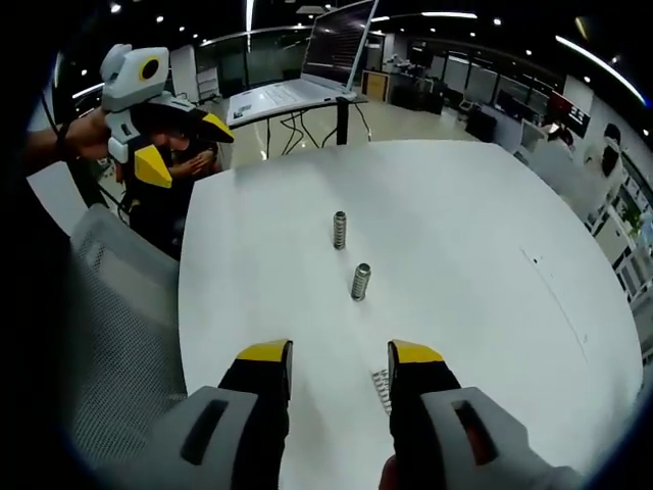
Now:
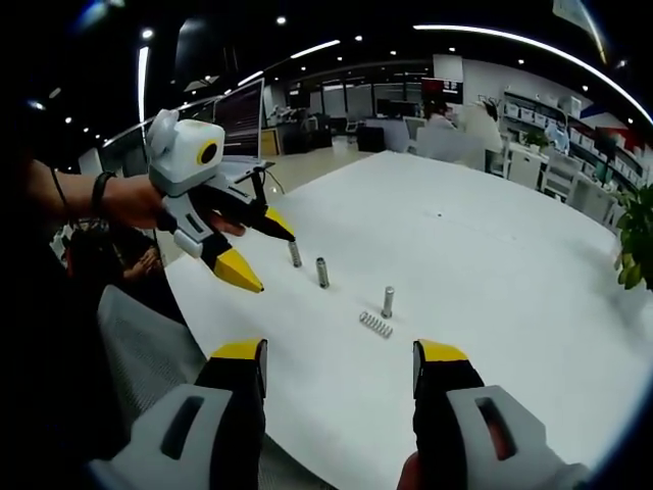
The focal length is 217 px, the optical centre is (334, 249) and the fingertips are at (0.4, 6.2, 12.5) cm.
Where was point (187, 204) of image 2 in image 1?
[126, 117]
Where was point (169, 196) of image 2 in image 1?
[112, 112]
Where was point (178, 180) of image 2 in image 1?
[118, 95]
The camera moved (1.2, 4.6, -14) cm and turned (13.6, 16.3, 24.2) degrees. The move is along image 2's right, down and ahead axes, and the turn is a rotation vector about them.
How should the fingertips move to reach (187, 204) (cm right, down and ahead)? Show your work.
Match in image 1: (126, 117)
Lens distortion: too large to triangulate
Depth ~ 17.2 cm
Right of the camera ~ -14.4 cm
Down from the camera ~ -4.4 cm
From the fingertips = (right, down, depth) - fingertips = (-14.4, -4.4, 17.2) - (0.4, 6.2, 12.5) = (-14.8, -10.6, 4.7) cm
Would the fingertips close on that exact spot? no
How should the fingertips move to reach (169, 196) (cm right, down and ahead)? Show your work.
Match in image 1: (112, 112)
Lens distortion: too large to triangulate
Depth ~ 16.0 cm
Right of the camera ~ -15.9 cm
Down from the camera ~ -5.1 cm
From the fingertips = (right, down, depth) - fingertips = (-15.9, -5.1, 16.0) - (0.4, 6.2, 12.5) = (-16.3, -11.3, 3.5) cm
Would the fingertips close on that exact spot? no
